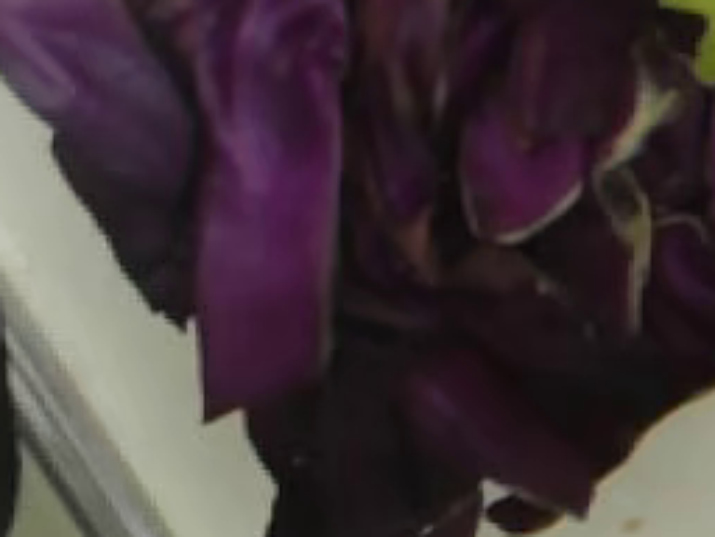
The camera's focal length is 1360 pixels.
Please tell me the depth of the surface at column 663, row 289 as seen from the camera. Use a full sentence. The surface at column 663, row 289 sits 17 cm from the camera.
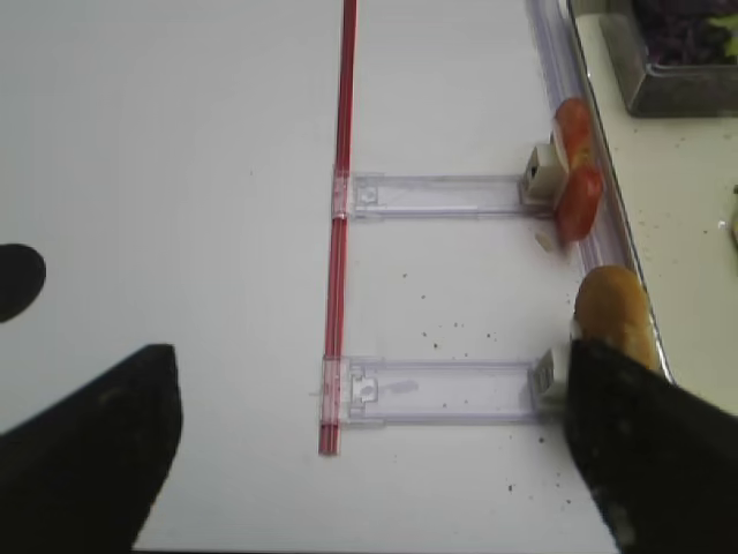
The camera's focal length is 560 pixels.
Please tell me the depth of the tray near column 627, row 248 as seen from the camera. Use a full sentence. The tray near column 627, row 248 sits 36 cm from the camera.
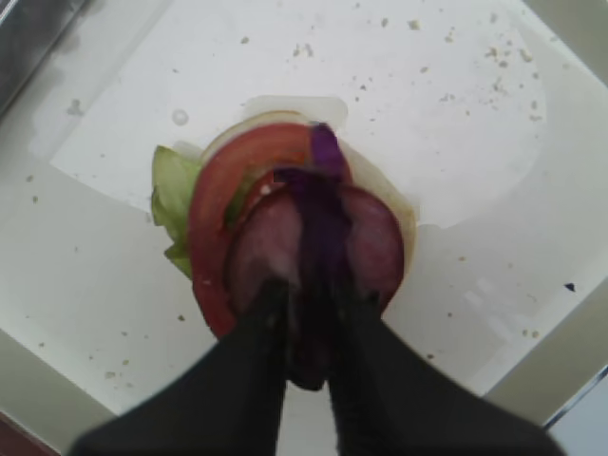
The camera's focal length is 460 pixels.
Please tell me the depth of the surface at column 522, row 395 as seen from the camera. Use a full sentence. The surface at column 522, row 395 sits 19 cm from the camera.
